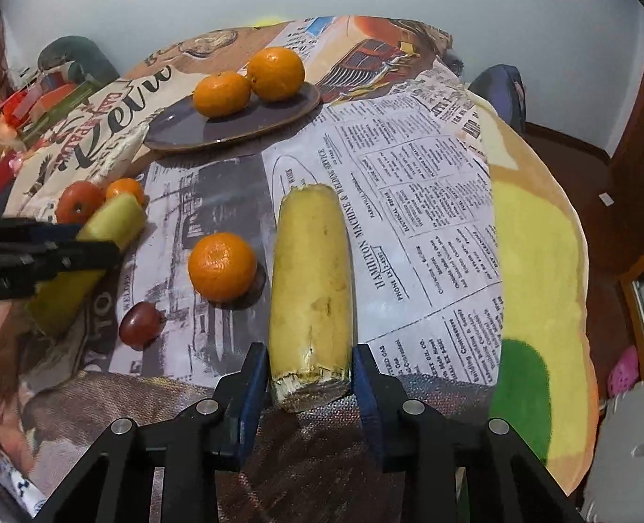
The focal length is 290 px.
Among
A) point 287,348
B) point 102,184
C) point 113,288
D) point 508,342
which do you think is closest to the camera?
point 287,348

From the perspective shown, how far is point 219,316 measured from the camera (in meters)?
0.148

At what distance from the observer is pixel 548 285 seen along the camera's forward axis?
15.1 centimetres

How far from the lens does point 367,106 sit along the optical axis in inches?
10.29

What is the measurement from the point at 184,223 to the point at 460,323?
0.186 meters

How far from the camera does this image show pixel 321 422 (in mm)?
116

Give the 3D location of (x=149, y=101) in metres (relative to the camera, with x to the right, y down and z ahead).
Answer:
(-0.282, -0.276, 0.366)

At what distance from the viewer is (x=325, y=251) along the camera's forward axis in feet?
0.416

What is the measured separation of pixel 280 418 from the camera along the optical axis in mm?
117

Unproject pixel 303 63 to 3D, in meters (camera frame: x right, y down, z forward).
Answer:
(-0.022, -0.299, 0.360)

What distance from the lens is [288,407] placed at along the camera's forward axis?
0.357 ft

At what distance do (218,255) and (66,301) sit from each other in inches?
4.25

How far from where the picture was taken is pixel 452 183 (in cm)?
19.5

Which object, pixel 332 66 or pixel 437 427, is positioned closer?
pixel 437 427

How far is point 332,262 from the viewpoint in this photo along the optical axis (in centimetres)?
12.5

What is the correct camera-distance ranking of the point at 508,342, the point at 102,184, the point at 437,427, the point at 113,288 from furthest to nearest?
the point at 102,184
the point at 113,288
the point at 508,342
the point at 437,427

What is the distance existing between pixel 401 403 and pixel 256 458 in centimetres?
7.4

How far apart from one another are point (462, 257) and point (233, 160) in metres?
0.189

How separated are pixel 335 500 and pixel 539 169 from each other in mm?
342

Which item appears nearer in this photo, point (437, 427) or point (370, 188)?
point (437, 427)

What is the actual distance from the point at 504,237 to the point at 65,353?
0.295 metres

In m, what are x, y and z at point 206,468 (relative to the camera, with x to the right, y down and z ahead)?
(-0.027, 0.049, 0.052)
